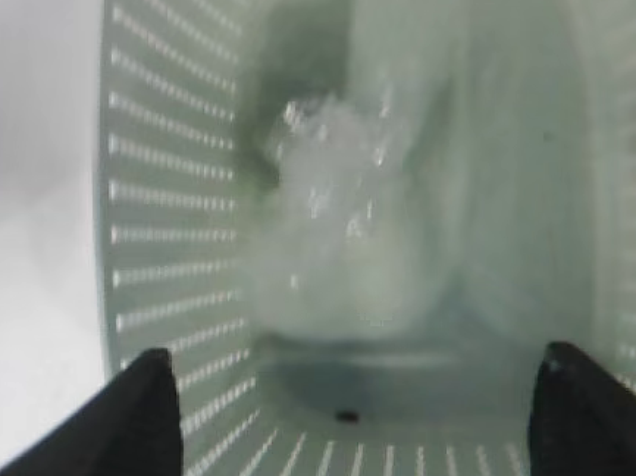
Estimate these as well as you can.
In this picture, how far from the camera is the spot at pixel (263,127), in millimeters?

Its depth is about 255 mm.

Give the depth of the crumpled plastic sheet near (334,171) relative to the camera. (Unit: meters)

I'd say 0.252 m.

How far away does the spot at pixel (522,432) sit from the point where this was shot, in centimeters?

About 24.4 cm.

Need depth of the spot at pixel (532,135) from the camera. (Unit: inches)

The depth is 9.6 in.

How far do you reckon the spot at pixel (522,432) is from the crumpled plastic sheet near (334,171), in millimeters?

About 110 mm apart.

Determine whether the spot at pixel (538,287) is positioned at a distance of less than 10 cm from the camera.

No.

